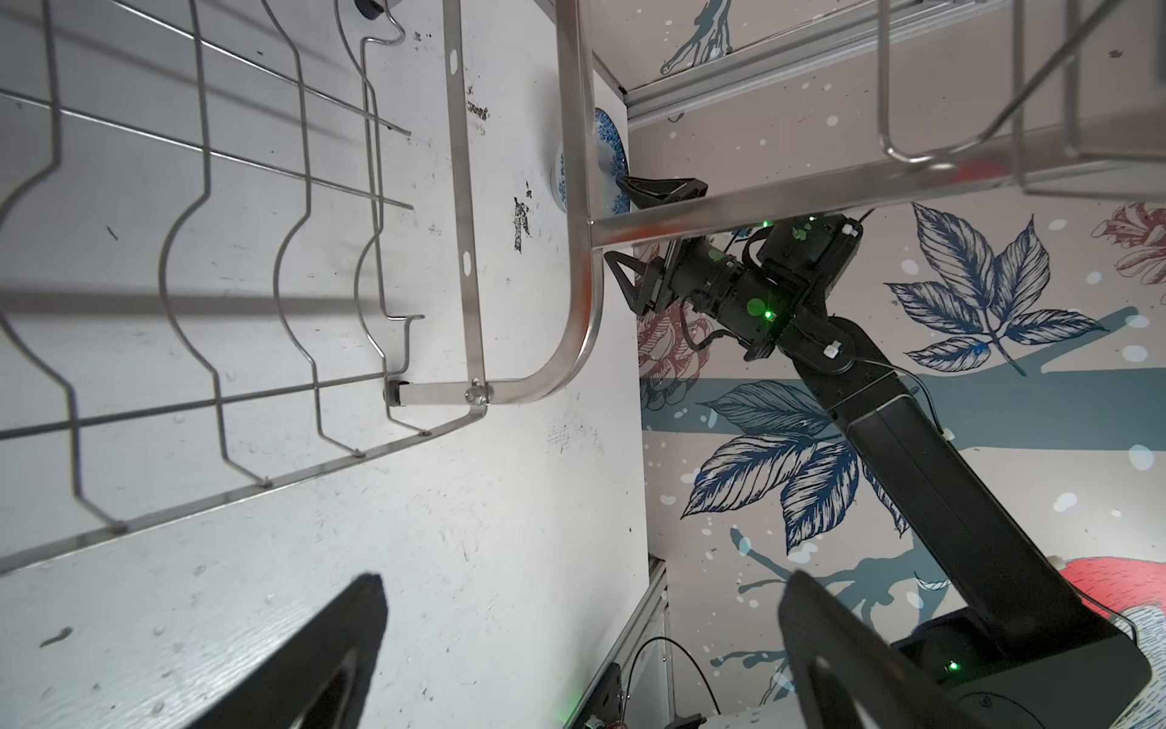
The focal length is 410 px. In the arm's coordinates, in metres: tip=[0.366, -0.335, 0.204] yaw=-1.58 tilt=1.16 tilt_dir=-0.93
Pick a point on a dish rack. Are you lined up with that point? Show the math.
Dish rack: pixel (1026, 158)
Where the gripper would land, going straight down: (206, 507)
Error right in the image ≈ 0.058 m
Error up in the image ≈ 0.101 m
Image right, in the arm's axes = (cos(yaw), sin(yaw)) = (cos(-1.58), sin(-1.58)) = (-0.009, -1.000)
Image up, in the arm's axes = (-sin(yaw), cos(yaw)) = (1.000, -0.009)
Move = error right × image right + error up × image up = 0.058 × (-0.009, -1.000) + 0.101 × (1.000, -0.009) = (0.100, -0.059) m
New position = tip + move = (0.366, -0.335) + (0.100, -0.059) = (0.466, -0.394) m
Distance to move = √(0.100² + (-0.059)²) = 0.116 m
Lined up (within 0.02 m)? 0.116 ≥ 0.02, so no
